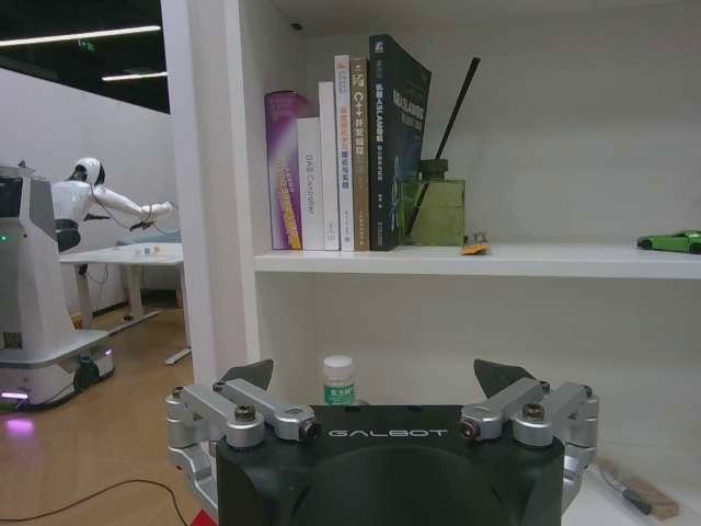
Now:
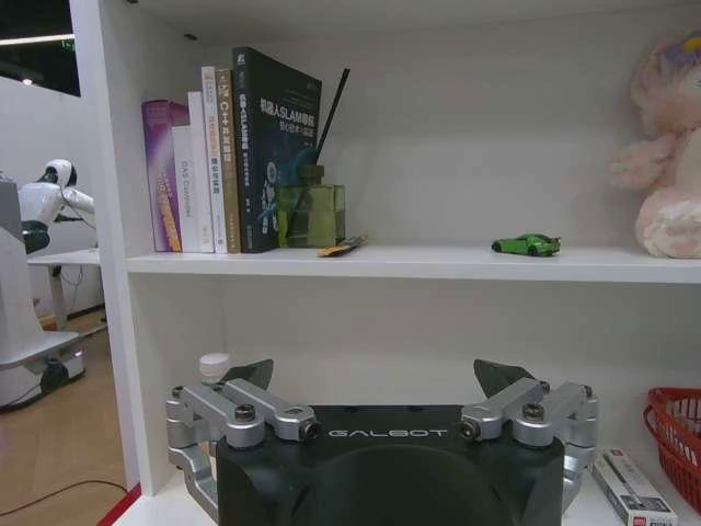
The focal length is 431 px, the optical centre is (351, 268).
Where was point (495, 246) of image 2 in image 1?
[644, 243]
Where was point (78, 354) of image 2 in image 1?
[108, 353]
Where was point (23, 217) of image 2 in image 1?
[56, 216]
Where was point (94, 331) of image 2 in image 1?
[119, 329]
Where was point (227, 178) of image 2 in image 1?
[358, 172]
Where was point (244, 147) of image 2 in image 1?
[379, 139]
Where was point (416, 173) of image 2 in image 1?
[529, 168]
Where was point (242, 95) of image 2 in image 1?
[379, 85]
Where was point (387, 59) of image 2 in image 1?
[502, 49]
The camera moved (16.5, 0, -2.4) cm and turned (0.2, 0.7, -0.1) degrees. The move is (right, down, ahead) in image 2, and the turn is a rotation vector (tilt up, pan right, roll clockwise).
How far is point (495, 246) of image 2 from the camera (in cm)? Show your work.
Same point in image 1: (644, 243)
Lens distortion: small
Without the rotation = (644, 243) rotated by (-0.2, -0.7, 0.1) degrees = (636, 245)
Shift in x = 636 - 495 = 141 px
Pixels from centre = 636 - 351 = 285 px
Depth = (focal length * move right - pixels from centre * move ahead) / shift = (431 * 16.5 - 285 * (-2.4)) / 141 = (7111.5 - (-684)) / 141 = 7795.5 / 141 = 55.3 cm
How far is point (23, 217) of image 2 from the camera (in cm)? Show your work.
Same point in image 1: (56, 216)
Lens distortion: small
Without the rotation = (56, 216) rotated by (-0.2, -0.7, 0.1) degrees = (48, 217)
Shift in x = 48 - 23 = 25 px
Pixels from centre = 48 - 351 = -303 px
Depth = (focal length * move right - pixels from centre * move ahead) / shift = (431 * 16.5 - (-303) * (-2.4)) / 25 = (7111.5 - 727.2) / 25 = 6384.3 / 25 = 255.4 cm
